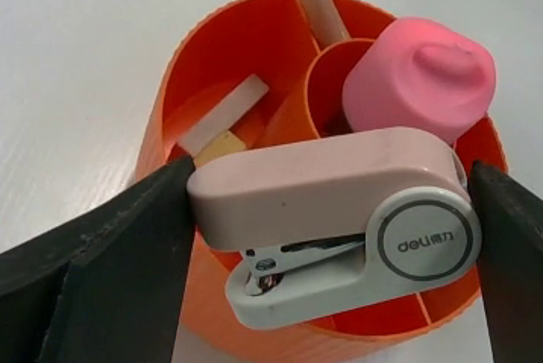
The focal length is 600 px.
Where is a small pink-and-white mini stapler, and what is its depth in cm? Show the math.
Location: (346, 222)
Edge pixels: (219, 250), (464, 187)
Apparent span = √((464 - 219)² + (250 - 187)²) = 253 px
Real span ≈ 5.6 cm
Distance from the camera = focal length × real span / apparent span = 600 × 5.6 / 253 = 13.3 cm
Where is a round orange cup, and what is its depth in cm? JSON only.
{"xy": [258, 35], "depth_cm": 26.0}
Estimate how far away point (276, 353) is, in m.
0.219
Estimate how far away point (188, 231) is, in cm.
14.0
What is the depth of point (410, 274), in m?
0.130
